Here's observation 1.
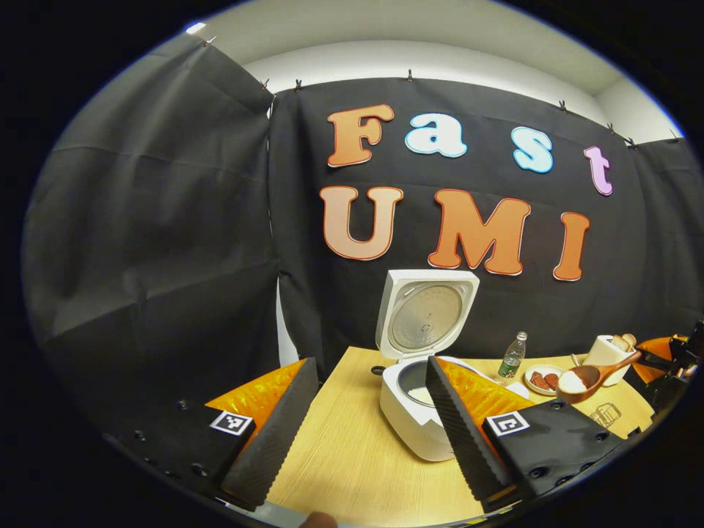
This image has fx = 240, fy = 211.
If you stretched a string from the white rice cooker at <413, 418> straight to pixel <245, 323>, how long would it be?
roughly 715 millimetres
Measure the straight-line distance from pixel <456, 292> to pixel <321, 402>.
roughly 491 millimetres
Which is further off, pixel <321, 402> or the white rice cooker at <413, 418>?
pixel <321, 402>
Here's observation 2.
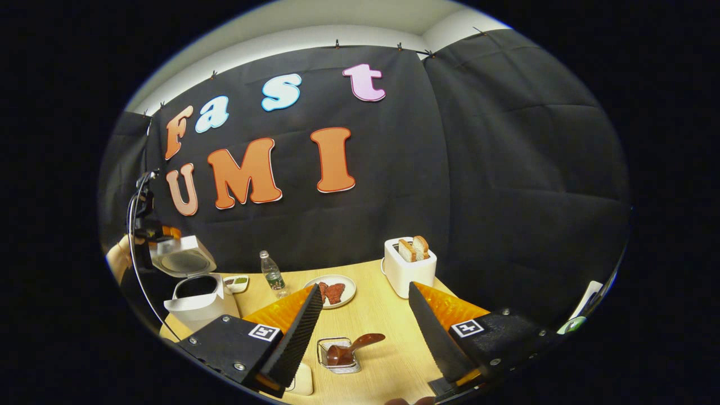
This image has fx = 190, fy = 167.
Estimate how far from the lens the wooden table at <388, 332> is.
roughly 361 millimetres
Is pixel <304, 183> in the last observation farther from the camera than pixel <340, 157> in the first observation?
nope
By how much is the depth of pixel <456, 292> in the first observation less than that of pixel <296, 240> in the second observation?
289 millimetres
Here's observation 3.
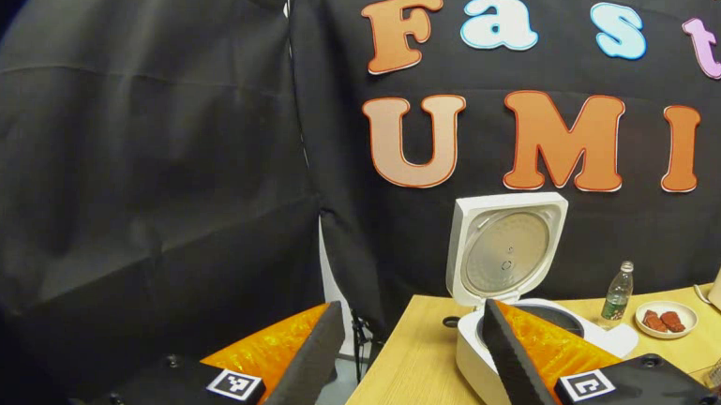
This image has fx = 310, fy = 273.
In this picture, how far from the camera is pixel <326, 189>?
roughly 1086 millimetres
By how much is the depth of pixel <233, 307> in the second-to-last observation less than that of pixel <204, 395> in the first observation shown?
159 millimetres
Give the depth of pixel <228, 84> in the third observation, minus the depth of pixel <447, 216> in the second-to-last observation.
-151 millimetres
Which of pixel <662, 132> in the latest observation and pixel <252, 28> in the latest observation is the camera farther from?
pixel <252, 28> in the latest observation
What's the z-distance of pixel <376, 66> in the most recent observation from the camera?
roughly 888 millimetres
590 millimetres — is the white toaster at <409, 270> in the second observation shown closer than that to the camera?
yep
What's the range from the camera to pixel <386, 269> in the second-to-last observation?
roughly 618 millimetres
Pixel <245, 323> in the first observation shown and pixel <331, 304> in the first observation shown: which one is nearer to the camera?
pixel <245, 323> in the first observation shown
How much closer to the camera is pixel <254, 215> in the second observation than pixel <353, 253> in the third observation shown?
412 millimetres
